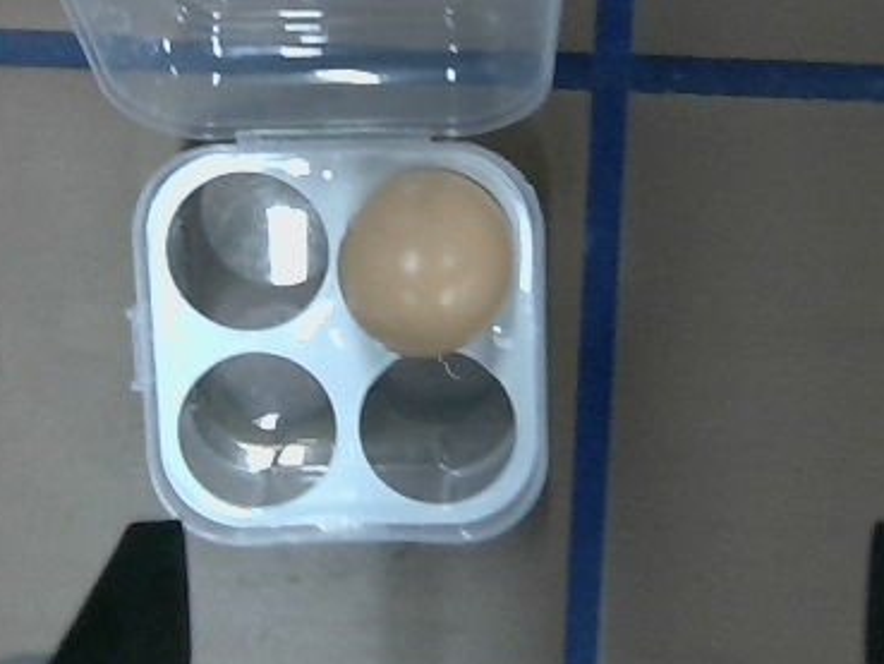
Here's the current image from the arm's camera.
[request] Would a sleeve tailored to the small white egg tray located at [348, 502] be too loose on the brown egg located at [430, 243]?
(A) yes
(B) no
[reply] A
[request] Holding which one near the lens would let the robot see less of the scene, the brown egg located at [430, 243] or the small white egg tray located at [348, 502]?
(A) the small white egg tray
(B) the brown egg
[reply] A
